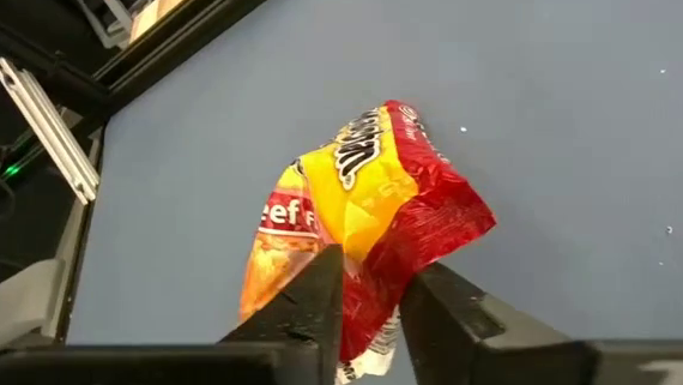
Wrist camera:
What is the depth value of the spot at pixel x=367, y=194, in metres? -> 0.108 meters.
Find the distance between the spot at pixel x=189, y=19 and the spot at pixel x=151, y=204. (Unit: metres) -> 0.202 meters.
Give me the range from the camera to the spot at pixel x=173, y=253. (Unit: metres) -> 0.275 meters.
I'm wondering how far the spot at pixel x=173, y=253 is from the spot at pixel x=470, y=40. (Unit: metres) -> 0.236 meters.
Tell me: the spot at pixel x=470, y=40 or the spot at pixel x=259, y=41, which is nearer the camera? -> The spot at pixel x=470, y=40.
